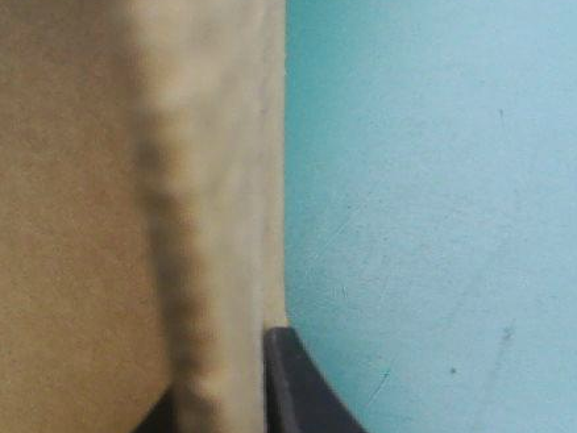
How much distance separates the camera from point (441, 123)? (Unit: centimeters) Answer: 44.0 centimeters, roughly.
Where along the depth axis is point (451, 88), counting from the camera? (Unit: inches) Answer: Point (451, 88) sits about 17.6 inches away.
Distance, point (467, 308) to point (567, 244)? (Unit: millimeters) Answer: Looks like 71 millimeters.
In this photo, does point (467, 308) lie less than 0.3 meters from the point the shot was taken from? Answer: Nope.
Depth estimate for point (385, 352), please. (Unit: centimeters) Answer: Maybe 39.4 centimeters.
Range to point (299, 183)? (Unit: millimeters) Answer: Roughly 440 millimeters.
